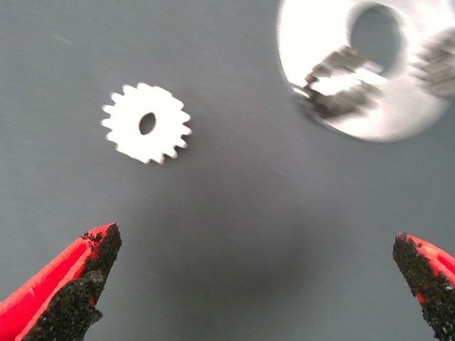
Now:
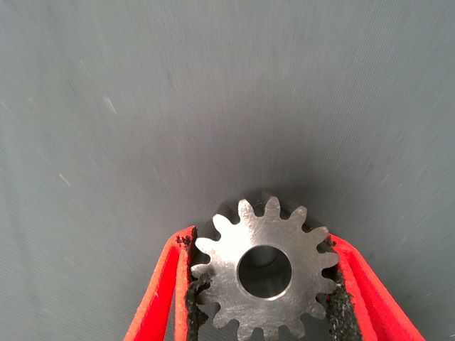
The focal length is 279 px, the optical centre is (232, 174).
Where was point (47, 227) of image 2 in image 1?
[10, 119]
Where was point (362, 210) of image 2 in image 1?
[213, 103]
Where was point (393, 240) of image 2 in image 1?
[231, 120]
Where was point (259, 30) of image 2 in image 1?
out of view
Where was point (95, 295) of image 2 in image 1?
[49, 162]
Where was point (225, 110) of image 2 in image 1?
[128, 44]
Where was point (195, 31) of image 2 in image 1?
out of view
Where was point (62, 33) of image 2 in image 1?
out of view
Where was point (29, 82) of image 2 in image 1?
out of view
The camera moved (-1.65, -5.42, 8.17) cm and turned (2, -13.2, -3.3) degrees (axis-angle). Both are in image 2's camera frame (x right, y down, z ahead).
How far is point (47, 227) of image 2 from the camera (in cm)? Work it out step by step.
Match in image 1: (10, 119)
Lens distortion: small
Without the rotation = (10, 119) rotated by (-2, 13.2, 3.3) degrees = (104, 126)
Parallax in y = 126 - 227 = -101 px
Pixels from centre = 126 - 174 = -48 px
Depth = (focal length * move down - pixels from centre * move ahead) / parallax = (279 * (-5.42) - (-48) * 8.17) / (-101) = (-1512.18 - (-392.16)) / (-101) = -1120.02 / (-101) = 11.1 cm
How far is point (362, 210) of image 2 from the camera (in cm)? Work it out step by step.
Match in image 1: (213, 103)
Lens distortion: small
Without the rotation = (213, 103) rotated by (-2, 13.2, 3.3) degrees = (281, 113)
Parallax in y = 113 - 210 = -97 px
Pixels from centre = 113 - 174 = -61 px
Depth = (focal length * move down - pixels from centre * move ahead) / parallax = (279 * (-5.42) - (-61) * 8.17) / (-97) = (-1512.18 - (-498.37)) / (-97) = -1013.81 / (-97) = 10.5 cm
